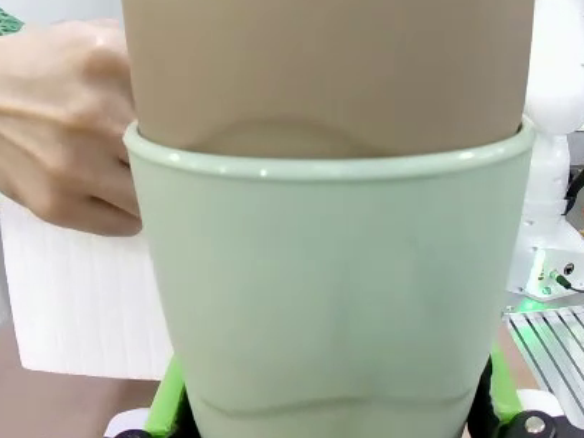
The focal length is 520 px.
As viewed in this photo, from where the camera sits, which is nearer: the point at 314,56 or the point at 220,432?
the point at 314,56

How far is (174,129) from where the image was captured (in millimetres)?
75

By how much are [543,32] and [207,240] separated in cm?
74.0

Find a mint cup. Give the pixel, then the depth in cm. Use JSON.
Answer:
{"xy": [332, 305], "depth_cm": 7.6}

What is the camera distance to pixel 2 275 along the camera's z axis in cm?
190.7

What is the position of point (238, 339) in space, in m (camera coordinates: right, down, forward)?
(-0.009, 0.020, 0.083)

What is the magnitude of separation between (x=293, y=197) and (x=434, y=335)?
0.035 m

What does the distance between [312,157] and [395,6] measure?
23mm

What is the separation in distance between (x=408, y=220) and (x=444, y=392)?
41mm

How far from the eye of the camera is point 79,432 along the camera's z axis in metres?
0.412

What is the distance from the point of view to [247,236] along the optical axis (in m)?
0.073

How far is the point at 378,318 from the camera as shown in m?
0.077

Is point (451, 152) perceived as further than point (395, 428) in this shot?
No

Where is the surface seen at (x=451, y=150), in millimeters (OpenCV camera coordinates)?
(23, -10, 71)

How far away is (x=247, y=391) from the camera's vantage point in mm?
89

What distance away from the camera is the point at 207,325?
0.085 meters

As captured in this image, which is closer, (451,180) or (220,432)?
(451,180)

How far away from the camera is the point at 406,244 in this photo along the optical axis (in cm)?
7.2
